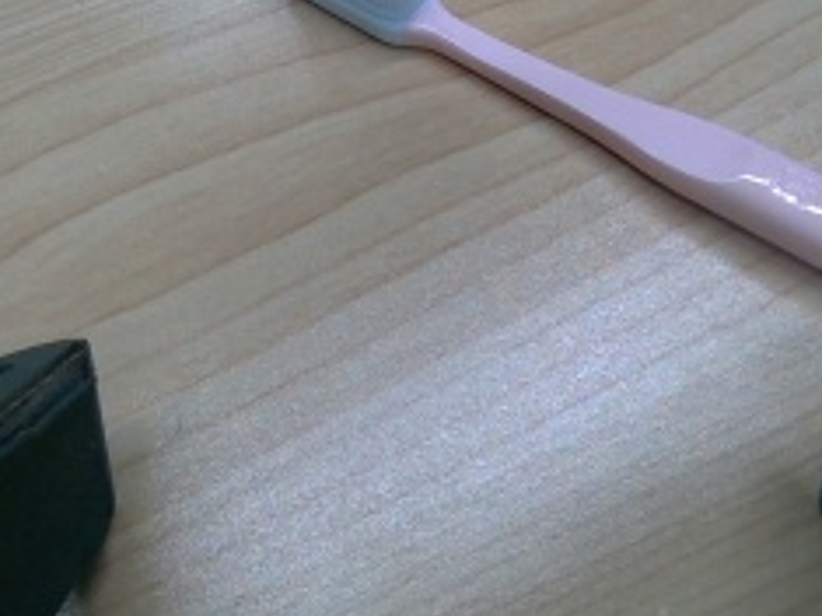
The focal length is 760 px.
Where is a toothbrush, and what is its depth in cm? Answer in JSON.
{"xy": [764, 183], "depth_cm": 11.4}
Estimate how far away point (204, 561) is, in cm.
9.6
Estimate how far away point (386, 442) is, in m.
0.102
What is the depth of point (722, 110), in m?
0.126
